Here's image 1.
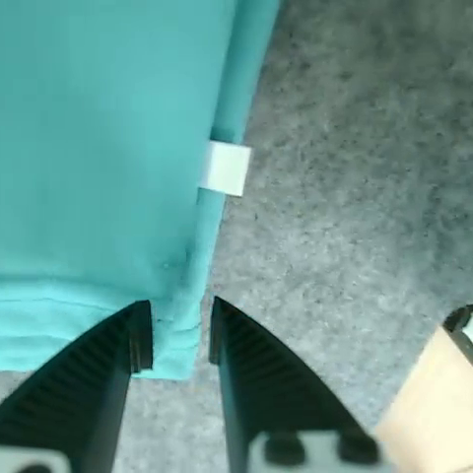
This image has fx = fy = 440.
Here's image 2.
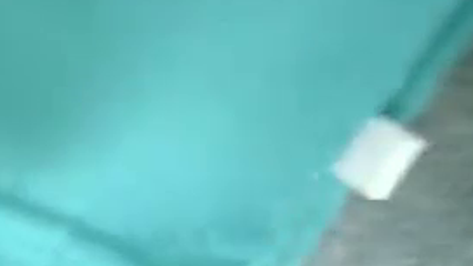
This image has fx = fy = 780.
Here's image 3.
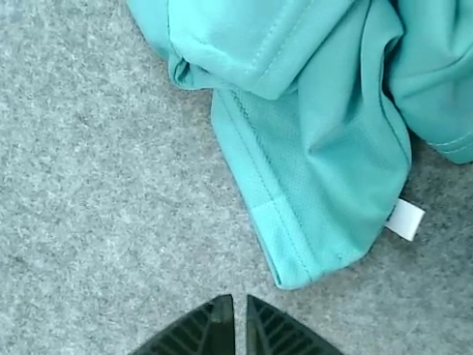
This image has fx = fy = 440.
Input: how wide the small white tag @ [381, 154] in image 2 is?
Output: Approx. 0.014 m.
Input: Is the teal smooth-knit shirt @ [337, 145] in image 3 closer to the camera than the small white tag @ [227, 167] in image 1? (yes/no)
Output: No.
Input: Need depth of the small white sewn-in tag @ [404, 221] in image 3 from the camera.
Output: Approx. 0.177 m.
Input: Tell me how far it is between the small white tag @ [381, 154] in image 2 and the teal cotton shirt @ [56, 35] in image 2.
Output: Approx. 0.071 m.
